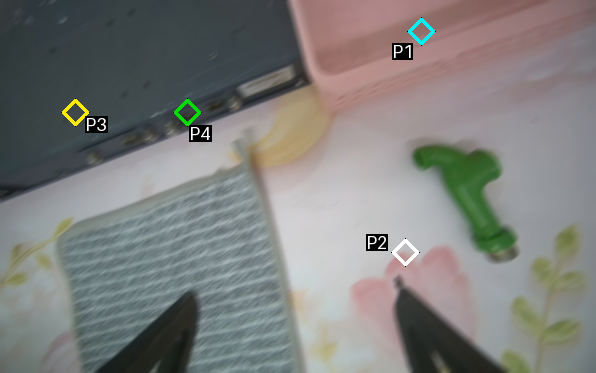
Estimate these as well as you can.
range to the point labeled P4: 20.0 centimetres
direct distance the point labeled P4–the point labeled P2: 24.2 centimetres
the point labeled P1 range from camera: 20.7 centimetres
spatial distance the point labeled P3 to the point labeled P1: 35.0 centimetres
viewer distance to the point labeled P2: 19.9 centimetres
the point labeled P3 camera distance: 20.4 centimetres
